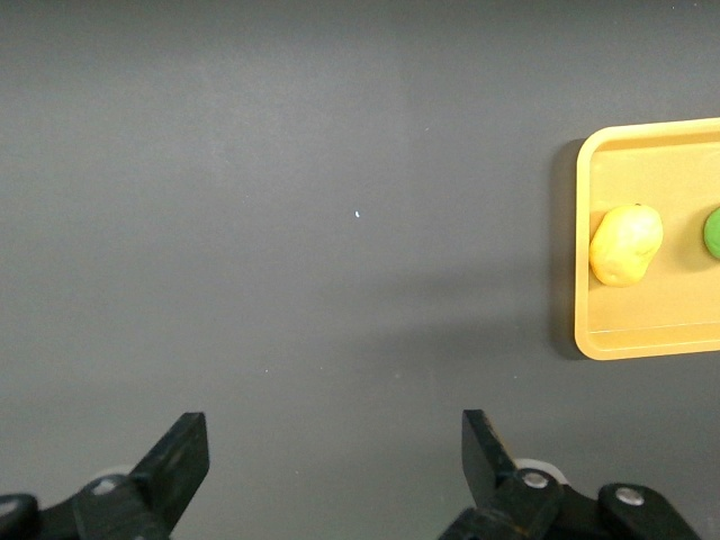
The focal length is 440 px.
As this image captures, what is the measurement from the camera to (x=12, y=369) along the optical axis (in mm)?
522

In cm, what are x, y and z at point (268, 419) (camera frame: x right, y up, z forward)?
(-11.8, -17.9, 54.0)

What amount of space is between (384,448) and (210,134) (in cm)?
42.7

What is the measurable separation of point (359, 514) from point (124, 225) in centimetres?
46.3

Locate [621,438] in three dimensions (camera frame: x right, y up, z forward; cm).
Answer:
(33.1, -20.9, 55.4)

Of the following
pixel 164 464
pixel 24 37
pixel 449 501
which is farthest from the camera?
pixel 449 501

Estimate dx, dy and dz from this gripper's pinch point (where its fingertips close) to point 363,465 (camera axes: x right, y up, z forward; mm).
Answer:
(11, -181, 391)

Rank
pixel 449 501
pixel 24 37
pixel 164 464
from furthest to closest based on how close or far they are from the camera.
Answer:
pixel 449 501 > pixel 24 37 > pixel 164 464

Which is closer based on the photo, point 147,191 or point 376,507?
point 147,191

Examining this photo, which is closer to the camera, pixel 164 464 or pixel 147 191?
pixel 164 464

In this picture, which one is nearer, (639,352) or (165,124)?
(165,124)

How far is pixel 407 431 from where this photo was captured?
547mm

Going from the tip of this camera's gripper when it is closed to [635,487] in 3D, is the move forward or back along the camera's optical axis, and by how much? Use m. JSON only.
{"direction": "back", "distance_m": 0.065}

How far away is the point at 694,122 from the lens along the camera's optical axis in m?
0.460

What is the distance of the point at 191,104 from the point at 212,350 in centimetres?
28.0

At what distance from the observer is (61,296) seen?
0.505 meters

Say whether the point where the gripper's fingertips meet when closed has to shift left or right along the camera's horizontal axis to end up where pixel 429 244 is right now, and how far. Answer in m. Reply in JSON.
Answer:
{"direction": "right", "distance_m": 0.086}

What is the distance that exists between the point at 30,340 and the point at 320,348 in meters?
0.345

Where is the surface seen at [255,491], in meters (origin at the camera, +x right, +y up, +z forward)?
(-0.139, -0.279, 0.560)

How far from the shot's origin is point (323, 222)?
49.4cm

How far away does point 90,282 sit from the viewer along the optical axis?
1.650ft

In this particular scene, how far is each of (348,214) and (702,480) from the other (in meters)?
0.576

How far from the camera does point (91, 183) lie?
0.481m

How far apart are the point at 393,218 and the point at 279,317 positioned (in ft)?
0.578

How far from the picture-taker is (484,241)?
50.1 cm

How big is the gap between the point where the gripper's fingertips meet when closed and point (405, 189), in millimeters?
365

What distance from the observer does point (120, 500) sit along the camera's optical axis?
0.099 meters
